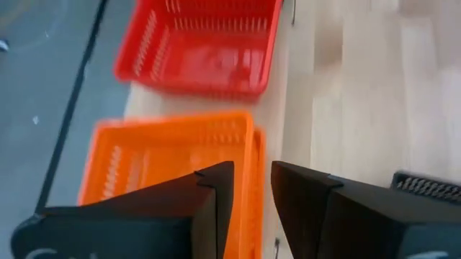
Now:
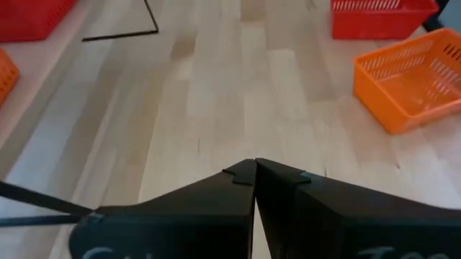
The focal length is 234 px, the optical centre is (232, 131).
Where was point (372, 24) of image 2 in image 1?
out of view
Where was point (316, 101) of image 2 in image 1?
out of view
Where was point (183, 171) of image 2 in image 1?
hidden
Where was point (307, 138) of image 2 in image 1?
out of view
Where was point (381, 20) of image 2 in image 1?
out of view
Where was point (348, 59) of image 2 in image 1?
out of view
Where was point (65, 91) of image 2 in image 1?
hidden
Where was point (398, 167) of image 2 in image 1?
out of view
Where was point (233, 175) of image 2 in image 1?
on the gripper
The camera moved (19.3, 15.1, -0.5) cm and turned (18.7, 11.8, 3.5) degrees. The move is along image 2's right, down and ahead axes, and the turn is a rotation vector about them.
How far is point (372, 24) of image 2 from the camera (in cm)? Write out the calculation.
Same point in image 1: out of view, so can't triangulate
Depth by eye ≈ 39.4 cm
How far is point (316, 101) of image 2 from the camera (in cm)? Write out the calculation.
Same point in image 1: out of view, so can't triangulate
Depth by eye ≈ 35.9 cm
